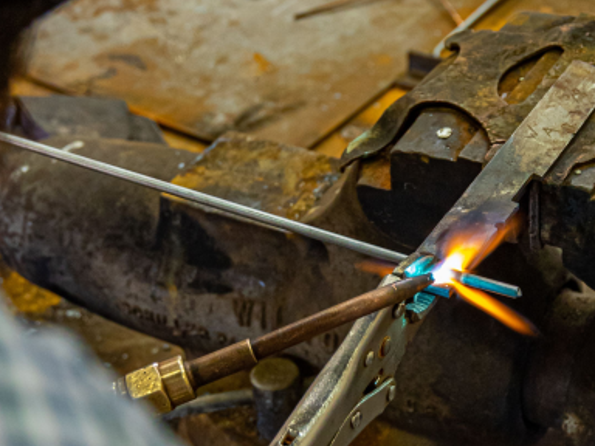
1. Is the metal rod at (236,206) more distant from the camera than 69 cm? (Y/N)
Y.
2. i need the depth for the point at (364,277)
Report lengths in centimeters. Tell me briefly.
About 98.8 cm.
3. How much distance separates the camera from the orange flame at (468,259) (centimeters)? Answer in a sentence.
I'd estimate 77.0 cm.
4. What's the z-distance of the brass torch fitting from the camera (centimeters)? Answer in a sentence.
I'd say 68.3 cm.
5. Find the real distance, not the image one, between the brass torch fitting at (158,384) and the metal rod at (236,206). Report lengths in centimeters. Answer in a sentence.
The distance is about 23.3 cm.
6. is the camera less than 50 cm away from the point at (152,384)
(Y/N)
N.
